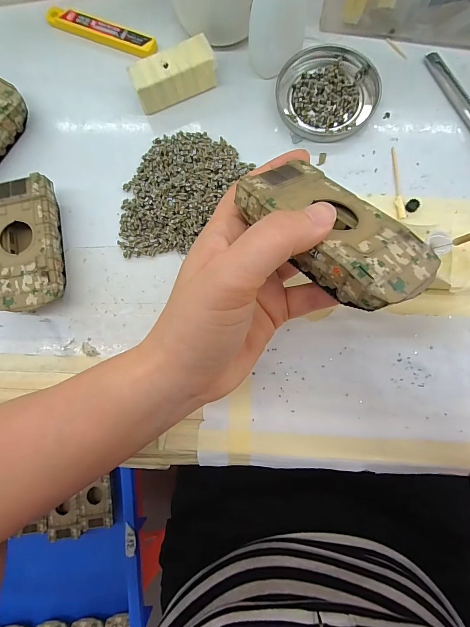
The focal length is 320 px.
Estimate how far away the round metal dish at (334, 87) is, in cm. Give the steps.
Edges: (275, 93), (381, 93)
Actual span across the line of sight ≈ 8.5 cm
Apparent span = 381 − 275 = 106 px
Distance = focal length × actual span ÷ apparent span = 320 × 8.5 ÷ 106 = 25.7 cm
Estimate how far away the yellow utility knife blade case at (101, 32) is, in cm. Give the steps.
Edges: (46, 12), (157, 51)
Actual span across the line of sight ≈ 9.9 cm
Apparent span = √((157 − 46)² + (51 − 12)²) = 118 px
Distance = focal length × actual span ÷ apparent span = 320 × 9.9 ÷ 118 = 26.8 cm
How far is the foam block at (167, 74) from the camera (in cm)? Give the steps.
Edges: (136, 91), (214, 57)
Actual span across the line of sight ≈ 6.8 cm
Apparent span = √((214 − 136)² + (91 − 57)²) = 85 px
Distance = focal length × actual span ÷ apparent span = 320 × 6.8 ÷ 85 = 25.6 cm
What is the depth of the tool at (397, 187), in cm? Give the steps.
Edges: (391, 147), (403, 219)
Actual span across the line of sight ≈ 5.6 cm
Apparent span = √((403 − 391)² + (219 − 147)²) = 73 px
Distance = focal length × actual span ÷ apparent span = 320 × 5.6 ÷ 73 = 24.5 cm
